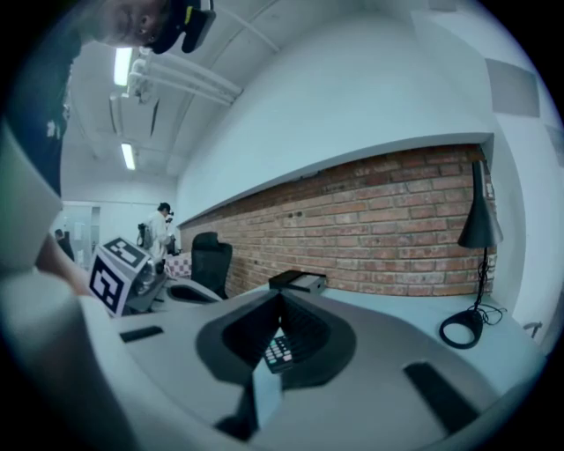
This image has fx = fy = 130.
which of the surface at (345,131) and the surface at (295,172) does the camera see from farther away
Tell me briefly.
The surface at (295,172), I'd say.
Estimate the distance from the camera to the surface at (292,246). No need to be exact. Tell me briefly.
Roughly 33 inches from the viewpoint.
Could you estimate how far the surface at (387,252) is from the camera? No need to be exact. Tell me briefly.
I'd estimate 20 inches.
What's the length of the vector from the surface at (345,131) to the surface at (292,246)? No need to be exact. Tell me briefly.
The distance is about 27 inches.
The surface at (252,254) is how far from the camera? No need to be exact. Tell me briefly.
Roughly 43 inches.
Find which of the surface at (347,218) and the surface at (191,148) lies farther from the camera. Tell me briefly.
The surface at (191,148) is more distant.
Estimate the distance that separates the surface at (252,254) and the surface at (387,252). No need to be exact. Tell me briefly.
Best guess: 37 inches.
